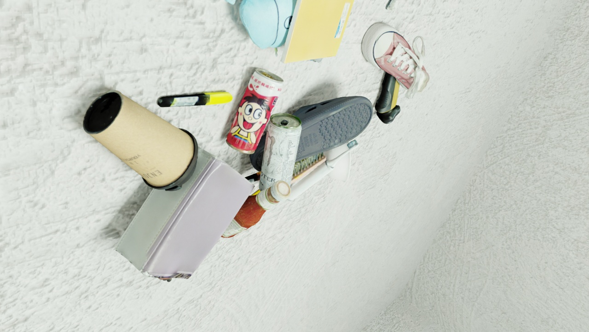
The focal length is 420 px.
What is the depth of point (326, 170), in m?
0.912
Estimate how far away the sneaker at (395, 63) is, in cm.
91.7
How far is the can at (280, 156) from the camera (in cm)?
74.8
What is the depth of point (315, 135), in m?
0.787
